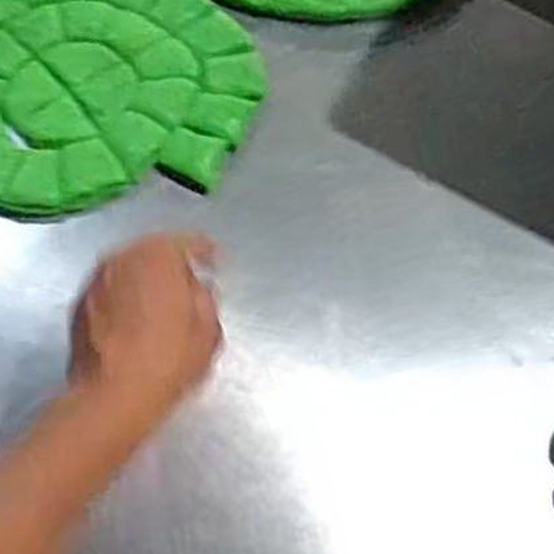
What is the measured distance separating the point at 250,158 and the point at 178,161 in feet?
0.18

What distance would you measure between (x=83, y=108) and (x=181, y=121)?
0.240 feet

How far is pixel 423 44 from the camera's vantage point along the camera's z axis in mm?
633

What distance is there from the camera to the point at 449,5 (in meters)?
0.70

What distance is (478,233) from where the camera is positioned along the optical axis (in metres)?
0.65

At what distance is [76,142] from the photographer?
0.64 m

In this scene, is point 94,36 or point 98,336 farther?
point 94,36

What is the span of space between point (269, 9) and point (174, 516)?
39.4cm

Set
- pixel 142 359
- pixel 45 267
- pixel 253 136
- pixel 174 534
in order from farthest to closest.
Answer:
pixel 253 136 → pixel 45 267 → pixel 174 534 → pixel 142 359

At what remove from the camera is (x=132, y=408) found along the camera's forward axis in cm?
43.7

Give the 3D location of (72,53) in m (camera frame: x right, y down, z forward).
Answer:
(-0.154, -0.168, 0.670)

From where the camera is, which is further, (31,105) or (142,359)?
(31,105)

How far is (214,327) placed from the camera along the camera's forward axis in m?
0.48

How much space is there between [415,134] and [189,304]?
265 millimetres

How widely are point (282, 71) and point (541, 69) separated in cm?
18.0

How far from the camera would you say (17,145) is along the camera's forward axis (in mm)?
635

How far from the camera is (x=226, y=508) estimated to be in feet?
1.79

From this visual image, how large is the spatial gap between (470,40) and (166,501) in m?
0.36

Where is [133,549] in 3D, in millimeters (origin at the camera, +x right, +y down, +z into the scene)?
(-84, 158, 533)

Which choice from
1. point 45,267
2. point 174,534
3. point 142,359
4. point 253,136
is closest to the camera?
point 142,359

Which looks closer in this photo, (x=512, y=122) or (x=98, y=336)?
(x=98, y=336)

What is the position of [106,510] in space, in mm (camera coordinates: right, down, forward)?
(-100, 137, 538)

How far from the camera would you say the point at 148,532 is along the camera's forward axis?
1.762 feet
